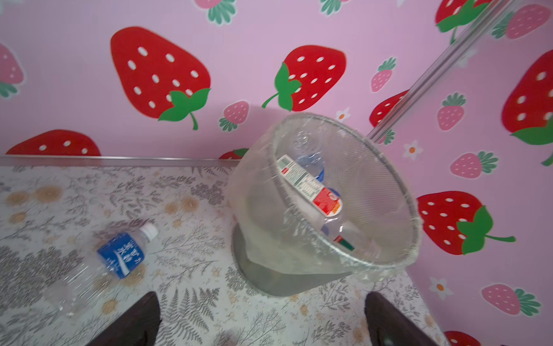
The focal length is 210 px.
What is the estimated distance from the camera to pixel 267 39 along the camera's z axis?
435 mm

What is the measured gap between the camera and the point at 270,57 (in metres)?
0.466

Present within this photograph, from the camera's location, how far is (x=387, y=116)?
2.542ft

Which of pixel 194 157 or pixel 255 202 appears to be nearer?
pixel 255 202

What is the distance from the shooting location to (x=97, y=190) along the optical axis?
16.75 inches

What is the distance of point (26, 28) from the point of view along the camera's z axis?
0.295 metres

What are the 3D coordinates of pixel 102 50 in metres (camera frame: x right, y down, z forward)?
(-0.292, -0.192, 0.347)

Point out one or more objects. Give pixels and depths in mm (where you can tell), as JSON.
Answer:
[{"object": "blue label", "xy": [117, 255], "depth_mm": 324}, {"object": "grey mesh bin", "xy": [265, 213]}]

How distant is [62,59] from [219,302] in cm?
48.2

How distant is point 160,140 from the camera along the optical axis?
0.515 meters

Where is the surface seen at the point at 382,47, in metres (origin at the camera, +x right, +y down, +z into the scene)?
(0.259, -0.286, 0.550)

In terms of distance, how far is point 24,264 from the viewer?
1.027 ft

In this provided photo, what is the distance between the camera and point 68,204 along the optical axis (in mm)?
388

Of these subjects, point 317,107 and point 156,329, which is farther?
point 317,107

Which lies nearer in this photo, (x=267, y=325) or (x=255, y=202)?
(x=255, y=202)

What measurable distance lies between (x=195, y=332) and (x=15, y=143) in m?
0.496

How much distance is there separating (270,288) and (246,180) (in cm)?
23.7

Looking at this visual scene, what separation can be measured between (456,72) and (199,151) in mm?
747
